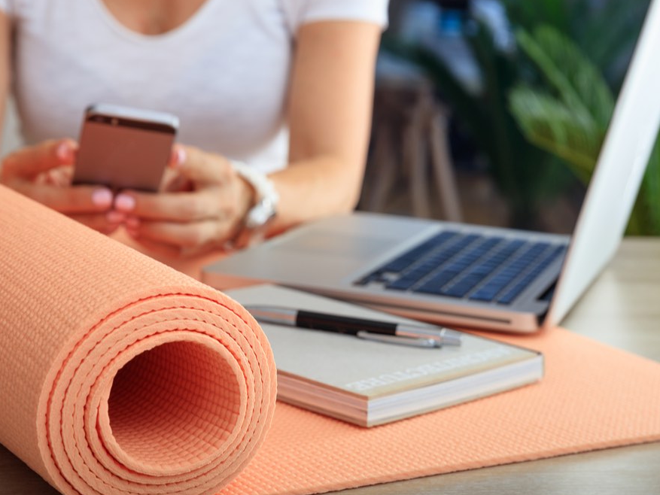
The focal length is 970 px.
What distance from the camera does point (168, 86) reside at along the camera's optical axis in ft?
4.34

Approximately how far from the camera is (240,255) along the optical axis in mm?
865

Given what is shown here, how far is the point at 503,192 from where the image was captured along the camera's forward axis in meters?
4.08

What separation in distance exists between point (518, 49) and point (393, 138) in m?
1.21

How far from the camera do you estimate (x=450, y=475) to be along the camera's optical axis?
49 centimetres

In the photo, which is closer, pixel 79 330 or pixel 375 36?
pixel 79 330

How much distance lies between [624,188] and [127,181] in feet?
1.45

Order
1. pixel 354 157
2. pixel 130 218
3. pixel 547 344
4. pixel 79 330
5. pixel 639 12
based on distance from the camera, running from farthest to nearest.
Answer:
pixel 639 12, pixel 354 157, pixel 130 218, pixel 547 344, pixel 79 330

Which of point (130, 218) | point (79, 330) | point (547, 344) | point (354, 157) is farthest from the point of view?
point (354, 157)

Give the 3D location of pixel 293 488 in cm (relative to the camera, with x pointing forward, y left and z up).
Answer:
(46, 2, -11)

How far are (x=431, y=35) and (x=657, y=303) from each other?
173 inches

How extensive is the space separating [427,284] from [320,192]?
0.40m

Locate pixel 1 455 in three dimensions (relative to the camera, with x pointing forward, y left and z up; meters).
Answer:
(0.49, 0.17, -0.11)

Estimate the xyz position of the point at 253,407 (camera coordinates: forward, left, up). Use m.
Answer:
(0.44, 0.03, -0.07)

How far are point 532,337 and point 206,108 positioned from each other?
0.76 m

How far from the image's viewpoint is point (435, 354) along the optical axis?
0.60 metres

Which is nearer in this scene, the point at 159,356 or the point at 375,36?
the point at 159,356

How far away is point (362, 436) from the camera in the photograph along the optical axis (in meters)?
0.52

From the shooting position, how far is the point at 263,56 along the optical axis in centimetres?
135

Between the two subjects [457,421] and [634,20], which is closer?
[457,421]

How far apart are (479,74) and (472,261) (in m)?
3.28

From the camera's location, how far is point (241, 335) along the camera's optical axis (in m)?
0.43

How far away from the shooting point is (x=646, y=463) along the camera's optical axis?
51 cm
